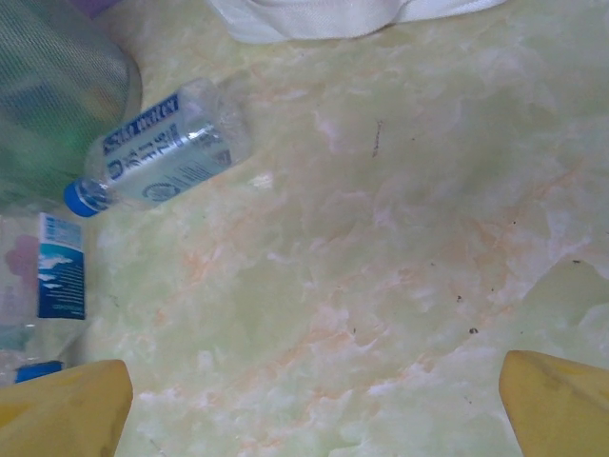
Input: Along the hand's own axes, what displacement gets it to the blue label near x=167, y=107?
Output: 4.0 inches left, 1.6 inches up, 8.1 inches forward
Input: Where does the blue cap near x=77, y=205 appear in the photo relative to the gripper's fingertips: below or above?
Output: above
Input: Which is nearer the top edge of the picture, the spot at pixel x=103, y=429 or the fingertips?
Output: the fingertips
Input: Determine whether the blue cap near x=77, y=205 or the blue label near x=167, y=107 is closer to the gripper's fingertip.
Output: the blue label
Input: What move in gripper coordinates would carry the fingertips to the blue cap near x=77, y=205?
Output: 7.6 inches left, 1.5 inches down, 8.6 inches forward
